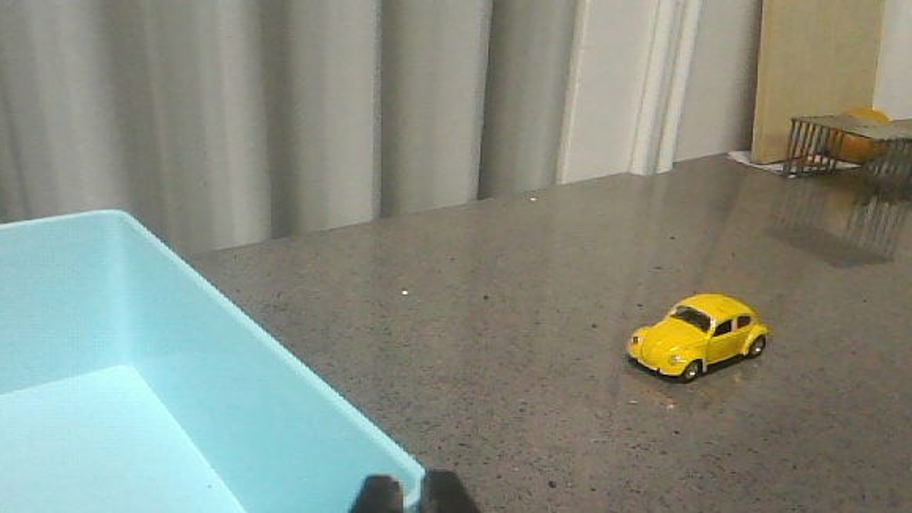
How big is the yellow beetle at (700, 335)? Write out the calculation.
Actual size ≈ 8.9 cm
Opposite edges: (633, 360), (755, 315)
Size in pixels = √((755 - 633)² + (360 - 315)²) = 130 px
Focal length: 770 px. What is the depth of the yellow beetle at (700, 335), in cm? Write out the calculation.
Depth = focal length × actual size / size in pixels = 770 × 8.9 / 130 = 52.7 cm
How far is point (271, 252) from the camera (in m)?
0.683
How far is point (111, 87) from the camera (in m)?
0.602
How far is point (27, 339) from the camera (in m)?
0.442
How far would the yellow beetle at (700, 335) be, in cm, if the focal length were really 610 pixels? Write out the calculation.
Depth = focal length × actual size / size in pixels = 610 × 8.9 / 130 = 41.8 cm
